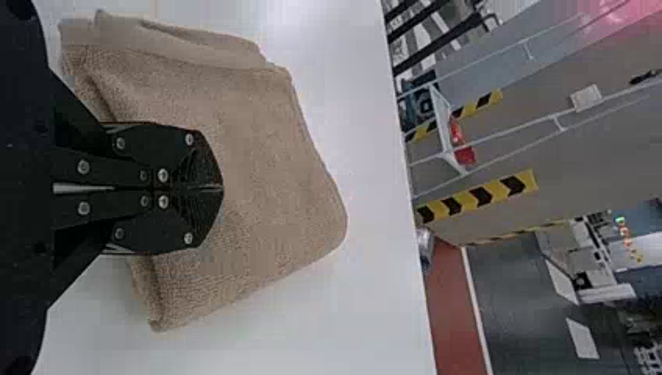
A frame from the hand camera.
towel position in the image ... (266, 178)
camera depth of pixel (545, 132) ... 1.9m
